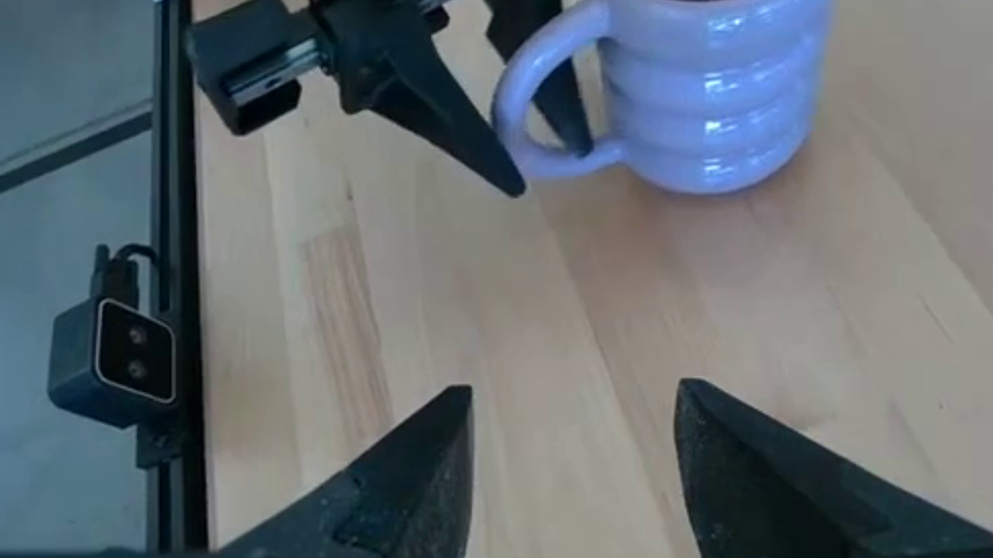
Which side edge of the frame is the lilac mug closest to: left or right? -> right
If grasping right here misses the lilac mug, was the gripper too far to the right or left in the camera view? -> left
